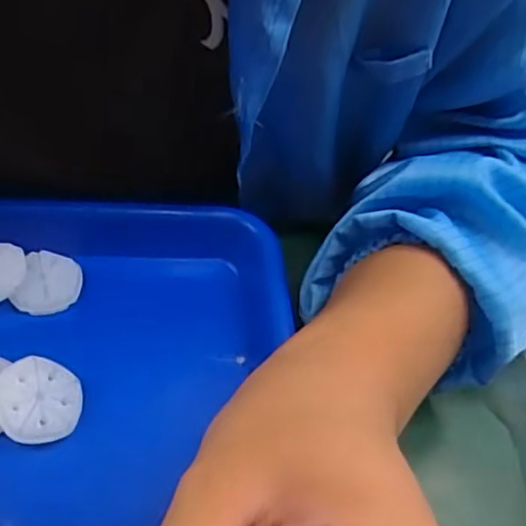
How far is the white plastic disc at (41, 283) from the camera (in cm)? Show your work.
Edge pixels: (10, 295), (80, 295)
True size ~ 3.5 cm
Size in pixels = 80 - 10 = 70 px
Focal length ~ 640 px
Depth = focal length * true size / size in pixels = 640 * 3.5 / 70 = 32.0 cm
